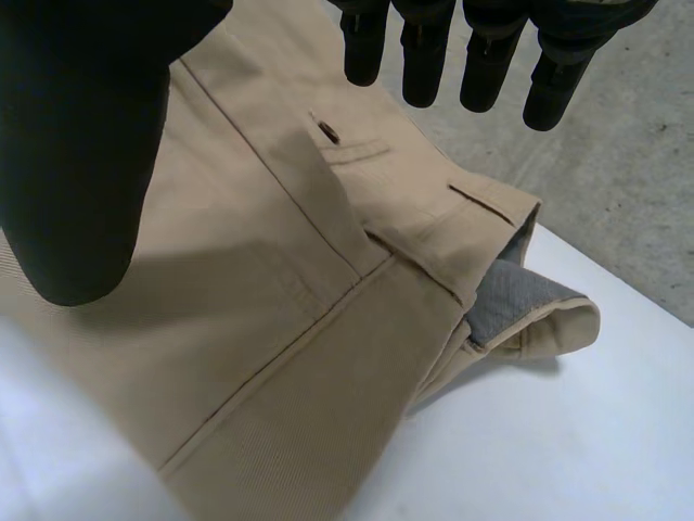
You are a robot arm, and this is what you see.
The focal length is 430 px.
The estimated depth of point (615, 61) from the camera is 0.459 meters.
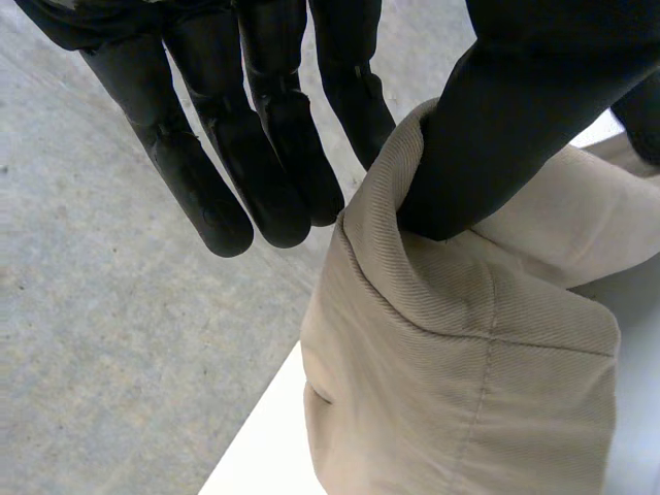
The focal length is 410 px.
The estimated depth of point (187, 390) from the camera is 0.615 meters.
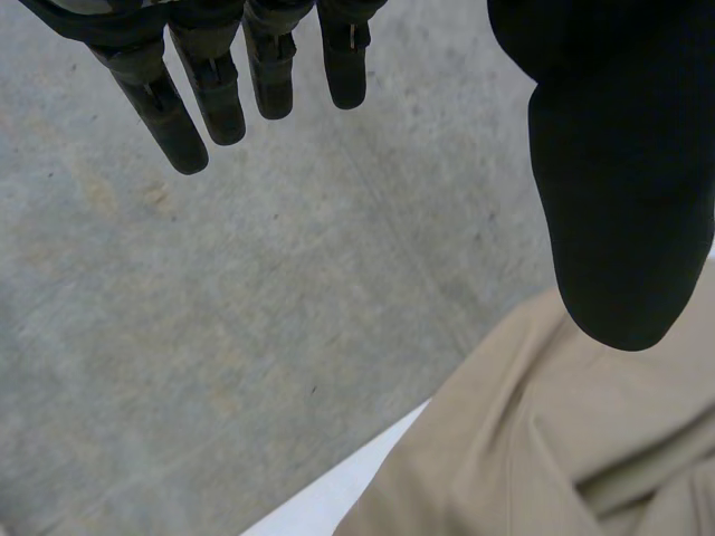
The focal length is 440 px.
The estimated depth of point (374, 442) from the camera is 0.575 meters.
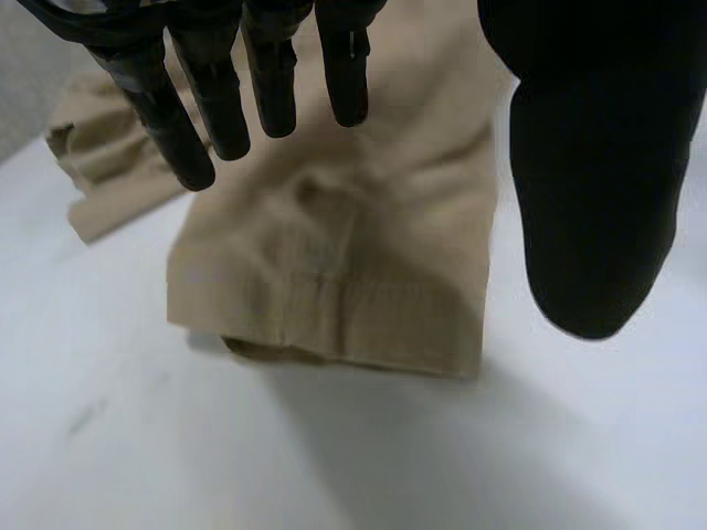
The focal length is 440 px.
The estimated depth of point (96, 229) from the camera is 0.363 meters.
